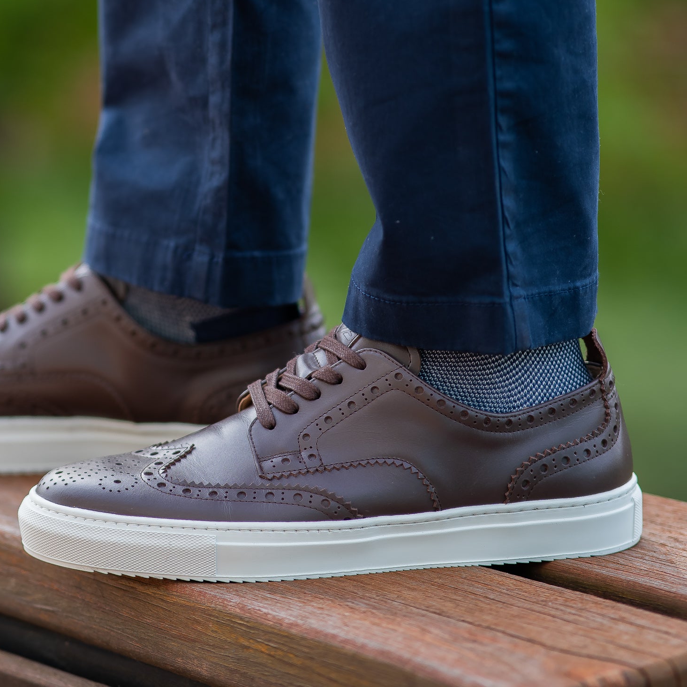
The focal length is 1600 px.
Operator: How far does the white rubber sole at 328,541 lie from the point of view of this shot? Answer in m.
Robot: 0.76 metres
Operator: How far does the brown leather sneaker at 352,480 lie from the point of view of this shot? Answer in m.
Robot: 0.77 metres
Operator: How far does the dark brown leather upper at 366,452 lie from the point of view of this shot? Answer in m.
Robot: 0.77 metres
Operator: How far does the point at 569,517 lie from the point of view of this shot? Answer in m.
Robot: 0.78 metres
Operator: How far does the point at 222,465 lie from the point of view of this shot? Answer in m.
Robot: 0.78 metres
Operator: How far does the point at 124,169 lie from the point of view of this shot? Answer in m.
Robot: 0.92 metres
